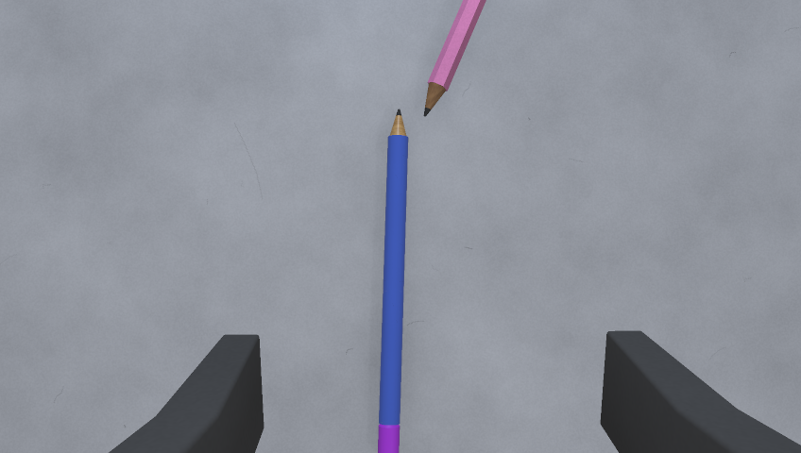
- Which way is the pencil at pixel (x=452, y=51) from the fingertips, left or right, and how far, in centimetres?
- 1.9 centimetres right
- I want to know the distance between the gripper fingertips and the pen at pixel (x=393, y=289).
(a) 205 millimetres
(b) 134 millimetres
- b
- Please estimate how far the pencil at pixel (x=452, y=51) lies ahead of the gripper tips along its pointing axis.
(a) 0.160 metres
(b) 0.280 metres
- a
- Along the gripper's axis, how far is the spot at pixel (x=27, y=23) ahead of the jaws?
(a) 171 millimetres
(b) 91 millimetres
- a
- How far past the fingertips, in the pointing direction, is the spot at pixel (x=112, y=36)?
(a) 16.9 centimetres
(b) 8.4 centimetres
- a
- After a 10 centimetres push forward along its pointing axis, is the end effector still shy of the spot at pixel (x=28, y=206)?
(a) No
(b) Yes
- b
